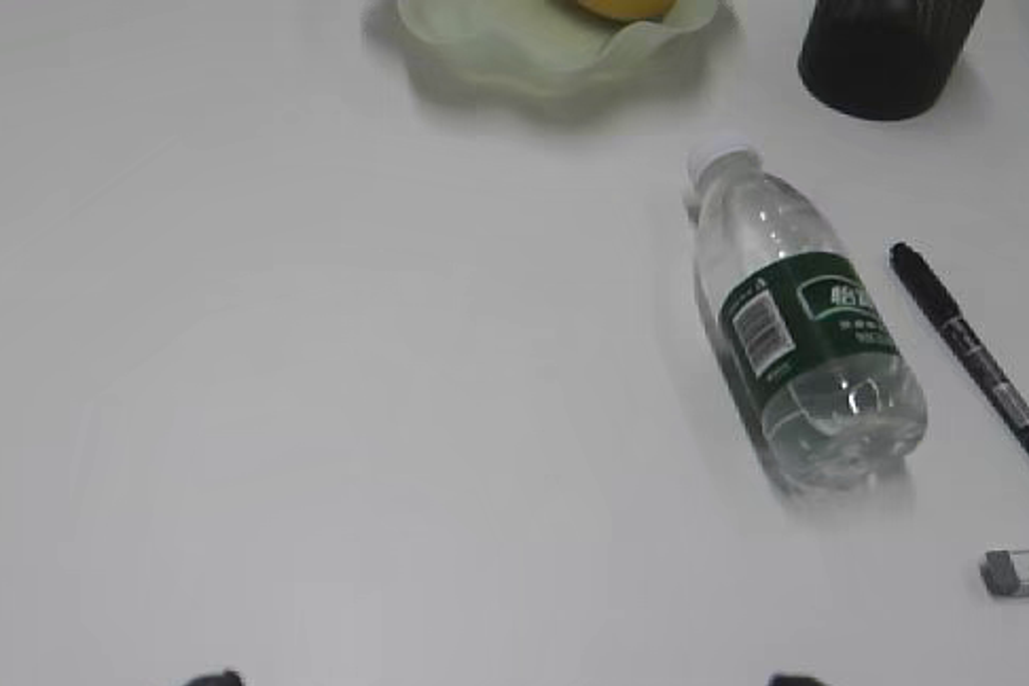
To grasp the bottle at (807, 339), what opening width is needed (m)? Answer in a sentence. Side to side, the width of the bottle at (807, 339) is about 0.072 metres.
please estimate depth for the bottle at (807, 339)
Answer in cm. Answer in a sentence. The distance from the camera to the bottle at (807, 339) is 40.1 centimetres.
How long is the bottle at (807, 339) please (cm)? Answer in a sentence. The maximum extent of the bottle at (807, 339) is roughly 16.2 centimetres.
